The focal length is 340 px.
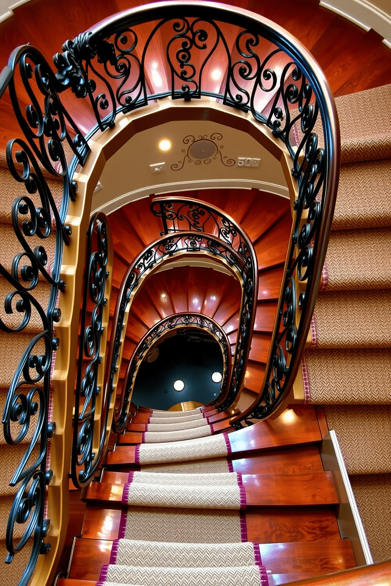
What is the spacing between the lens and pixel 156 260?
5.11 metres

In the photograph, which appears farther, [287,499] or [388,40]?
[388,40]

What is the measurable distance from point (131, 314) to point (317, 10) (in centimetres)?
519

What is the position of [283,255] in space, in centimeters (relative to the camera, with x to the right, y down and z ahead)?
(128, -55, 489)

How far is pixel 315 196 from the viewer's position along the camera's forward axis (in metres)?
1.81

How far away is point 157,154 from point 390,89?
2.76 metres

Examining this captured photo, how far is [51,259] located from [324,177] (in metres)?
1.76

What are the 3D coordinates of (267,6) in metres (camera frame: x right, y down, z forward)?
(0.80, -3.17, 3.75)

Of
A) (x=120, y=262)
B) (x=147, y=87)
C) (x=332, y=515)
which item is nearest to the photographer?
(x=332, y=515)

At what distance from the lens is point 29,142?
1523 millimetres

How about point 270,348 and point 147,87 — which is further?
point 147,87

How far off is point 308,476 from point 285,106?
2.34 metres

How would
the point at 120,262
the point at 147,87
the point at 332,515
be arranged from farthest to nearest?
the point at 120,262, the point at 147,87, the point at 332,515

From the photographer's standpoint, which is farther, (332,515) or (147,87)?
(147,87)

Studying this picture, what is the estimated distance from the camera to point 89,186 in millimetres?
2076

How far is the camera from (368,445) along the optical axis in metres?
2.22

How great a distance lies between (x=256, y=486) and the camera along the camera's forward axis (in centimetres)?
214

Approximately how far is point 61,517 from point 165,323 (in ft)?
16.8

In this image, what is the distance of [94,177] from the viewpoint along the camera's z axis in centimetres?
219

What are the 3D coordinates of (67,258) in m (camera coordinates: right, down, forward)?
(-0.69, -0.18, 1.82)

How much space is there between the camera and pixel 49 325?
5.14 ft

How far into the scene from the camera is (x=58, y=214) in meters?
1.69

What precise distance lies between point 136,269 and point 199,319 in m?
3.13
